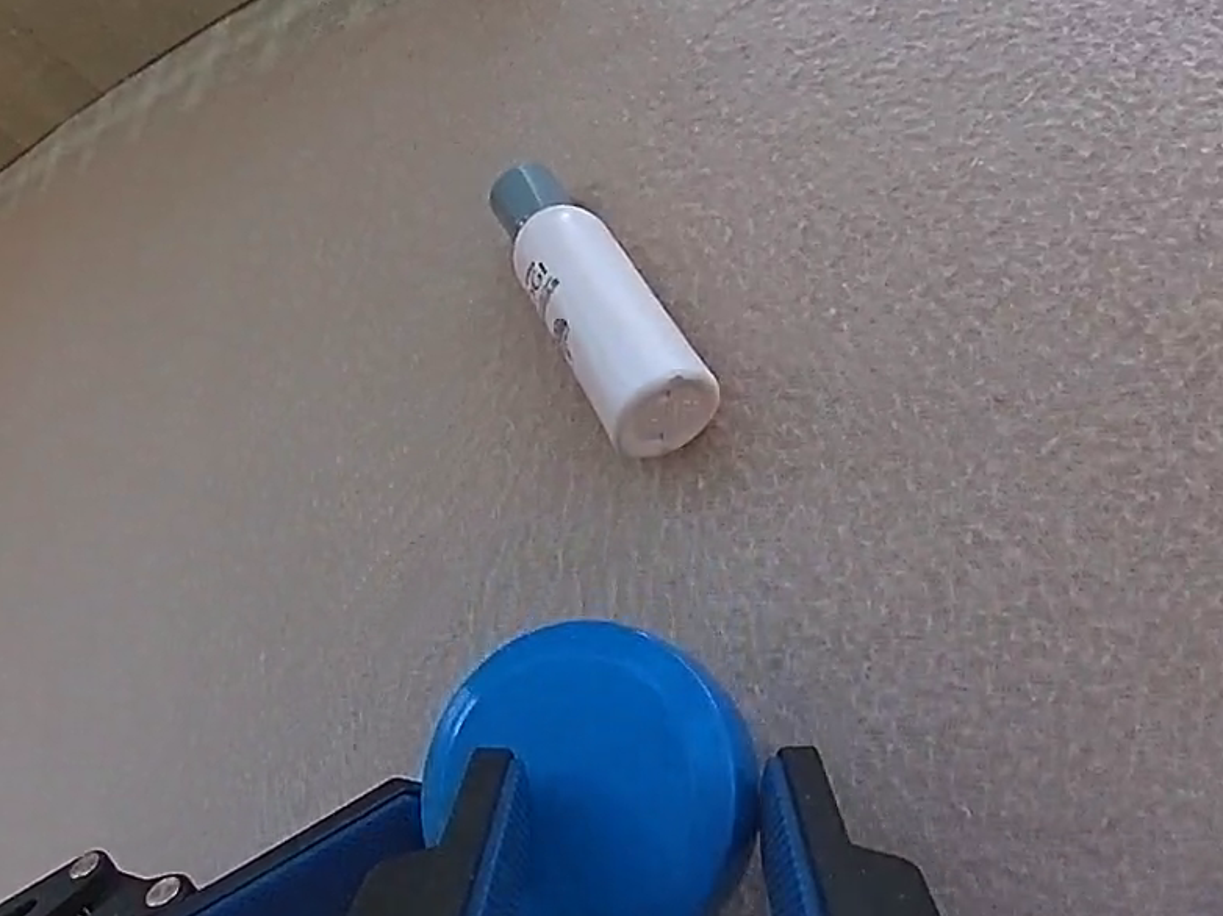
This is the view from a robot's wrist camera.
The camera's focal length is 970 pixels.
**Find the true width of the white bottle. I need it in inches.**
0.8

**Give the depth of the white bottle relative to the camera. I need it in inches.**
6.4

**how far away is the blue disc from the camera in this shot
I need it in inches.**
4.9

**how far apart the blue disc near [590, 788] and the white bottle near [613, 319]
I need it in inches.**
3.1

